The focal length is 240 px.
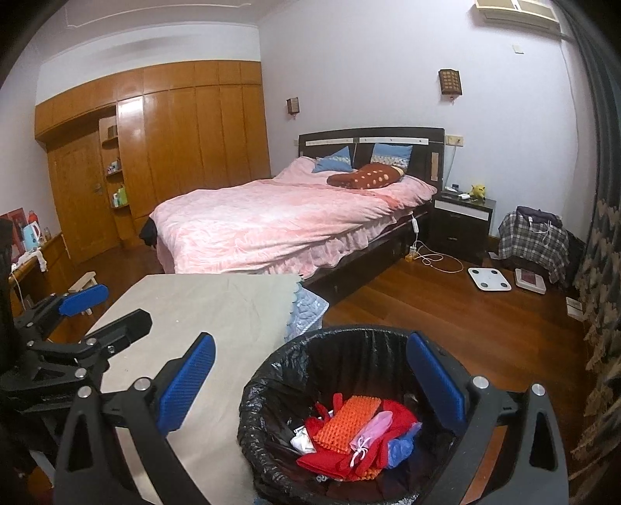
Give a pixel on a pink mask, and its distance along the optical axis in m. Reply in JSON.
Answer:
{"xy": [368, 431], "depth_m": 0.295}

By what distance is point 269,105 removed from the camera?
3.178 meters

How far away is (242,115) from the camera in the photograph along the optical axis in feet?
10.184

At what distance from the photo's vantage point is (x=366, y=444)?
0.921 ft

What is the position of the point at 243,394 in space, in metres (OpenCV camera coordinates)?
(-0.094, 0.182, 0.290)

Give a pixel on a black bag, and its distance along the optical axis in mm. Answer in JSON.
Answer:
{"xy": [271, 373], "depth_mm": 329}

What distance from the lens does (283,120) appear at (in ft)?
10.176

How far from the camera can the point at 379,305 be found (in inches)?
50.30

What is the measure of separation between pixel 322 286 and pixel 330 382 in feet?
2.433

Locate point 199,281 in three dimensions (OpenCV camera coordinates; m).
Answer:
(-0.331, 0.049, 0.657)

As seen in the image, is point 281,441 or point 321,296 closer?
point 281,441

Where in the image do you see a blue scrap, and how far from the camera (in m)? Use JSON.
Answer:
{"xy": [401, 442], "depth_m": 0.267}

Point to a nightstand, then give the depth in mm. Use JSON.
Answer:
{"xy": [461, 222], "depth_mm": 1515}

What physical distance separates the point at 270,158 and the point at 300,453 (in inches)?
158.65

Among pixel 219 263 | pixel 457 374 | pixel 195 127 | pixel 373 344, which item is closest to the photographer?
pixel 457 374

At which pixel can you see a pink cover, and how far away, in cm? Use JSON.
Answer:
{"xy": [278, 222], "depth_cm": 105.1}

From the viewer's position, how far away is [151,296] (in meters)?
0.595

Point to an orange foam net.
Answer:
(346, 424)

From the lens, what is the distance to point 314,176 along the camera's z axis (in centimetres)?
222.7

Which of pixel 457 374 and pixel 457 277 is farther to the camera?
pixel 457 277

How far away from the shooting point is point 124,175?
2240mm

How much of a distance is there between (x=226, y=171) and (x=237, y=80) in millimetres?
1537

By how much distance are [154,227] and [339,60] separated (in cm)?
267.2
